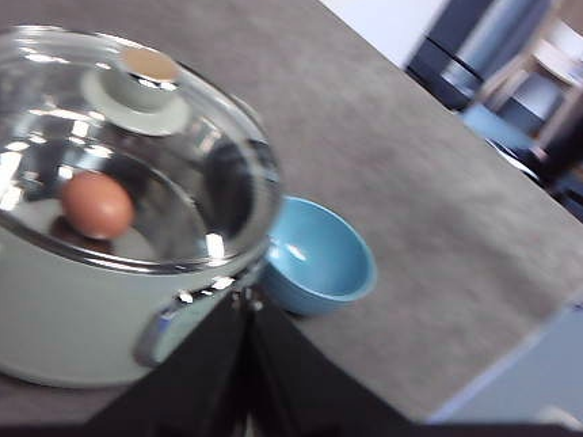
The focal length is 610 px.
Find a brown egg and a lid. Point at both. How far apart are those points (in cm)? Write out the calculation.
Brown egg: pixel (98, 208), depth: about 42.6 cm
Lid: pixel (29, 106), depth: about 44.7 cm
Difference in the image plane: about 9.1 cm
Depth difference = 44.7 - 42.6 = 2.1 cm
Straight-line distance = sqrt(difference in the image plane^2 + depth difference^2) = sqrt(9.1^2 + 2.1^2) = 9.3 cm
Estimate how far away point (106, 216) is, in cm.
42.8
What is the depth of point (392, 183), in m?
0.79
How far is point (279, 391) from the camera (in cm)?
8.7
